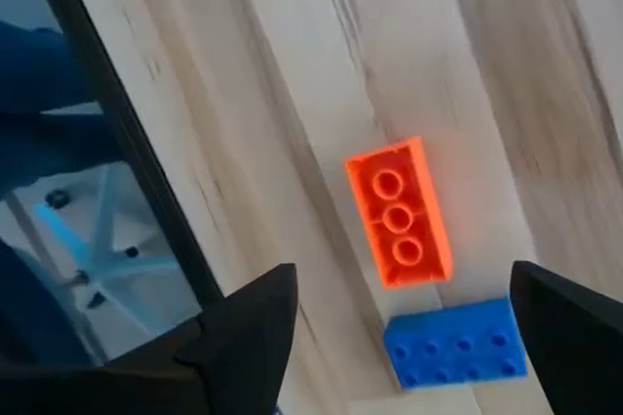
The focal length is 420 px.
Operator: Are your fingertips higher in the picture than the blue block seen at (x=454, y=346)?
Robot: yes
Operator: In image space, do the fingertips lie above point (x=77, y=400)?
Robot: yes
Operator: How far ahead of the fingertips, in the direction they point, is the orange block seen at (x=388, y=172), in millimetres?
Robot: 80 millimetres
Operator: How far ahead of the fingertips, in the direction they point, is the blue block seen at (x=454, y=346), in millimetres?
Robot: 69 millimetres
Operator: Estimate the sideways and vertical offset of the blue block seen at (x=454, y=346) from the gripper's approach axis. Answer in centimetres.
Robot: 3.1 centimetres to the right / 7.8 centimetres down
